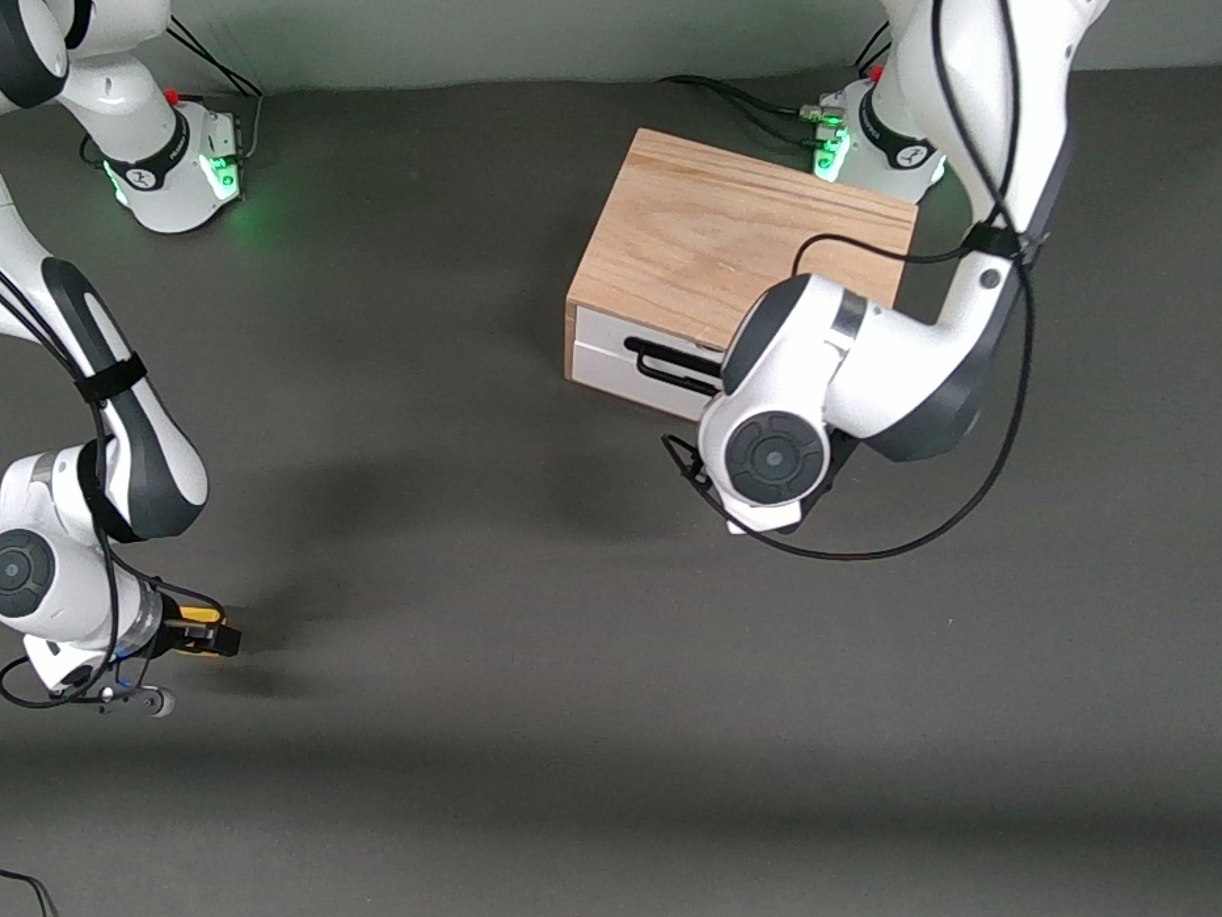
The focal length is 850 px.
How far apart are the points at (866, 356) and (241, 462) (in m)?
0.808
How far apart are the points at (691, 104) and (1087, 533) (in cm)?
81.3
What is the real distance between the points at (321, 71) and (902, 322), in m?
1.058
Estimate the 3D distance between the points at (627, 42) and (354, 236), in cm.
50.4
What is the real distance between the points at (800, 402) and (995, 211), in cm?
19.2
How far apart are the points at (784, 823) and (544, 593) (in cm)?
37.2
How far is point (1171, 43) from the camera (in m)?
1.271
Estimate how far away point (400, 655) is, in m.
1.039
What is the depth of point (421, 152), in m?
1.284
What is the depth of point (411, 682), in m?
1.029
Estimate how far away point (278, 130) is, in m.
1.322
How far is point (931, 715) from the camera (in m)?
0.985
